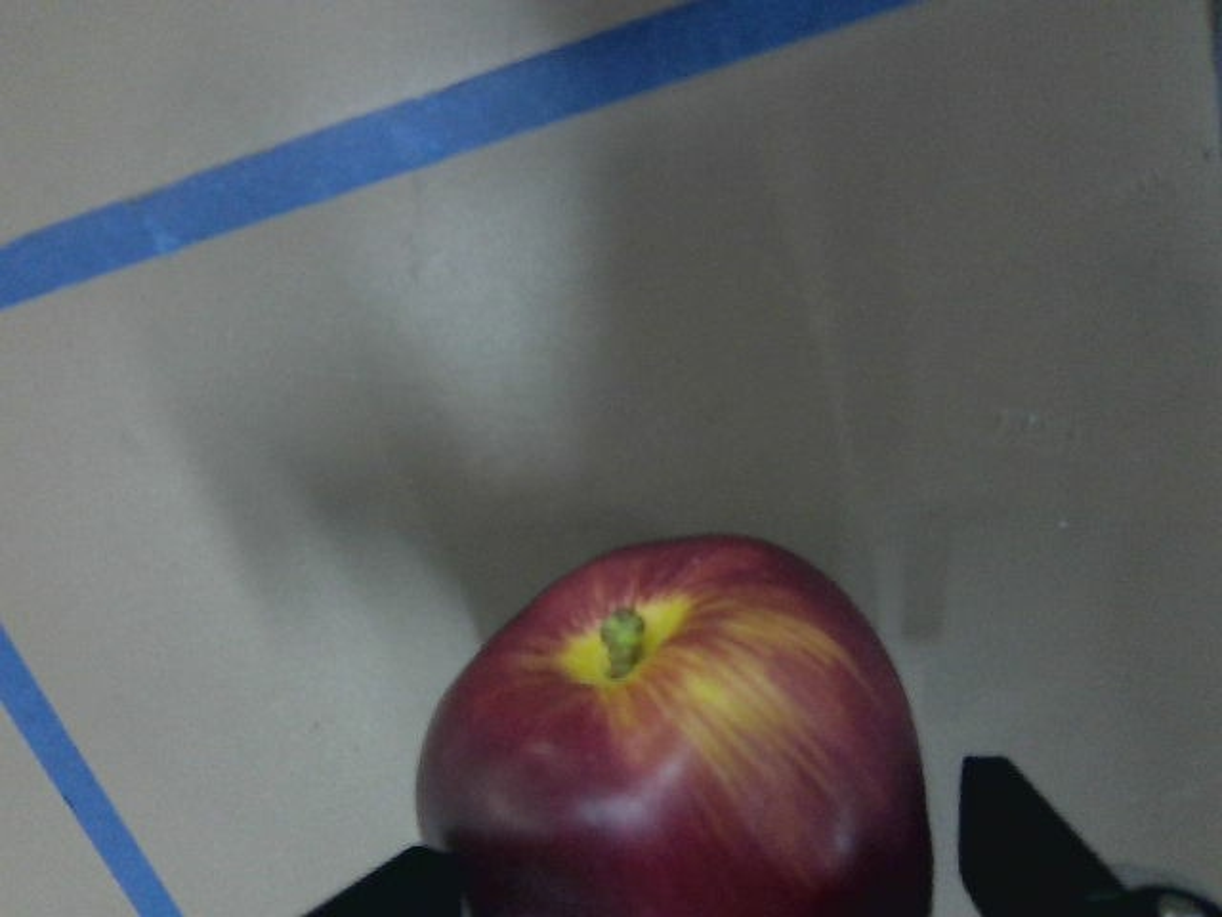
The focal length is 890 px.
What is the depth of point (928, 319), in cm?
14.6
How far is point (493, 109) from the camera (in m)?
0.14
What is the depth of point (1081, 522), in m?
0.16
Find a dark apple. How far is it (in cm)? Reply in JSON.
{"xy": [680, 740], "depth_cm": 12.2}
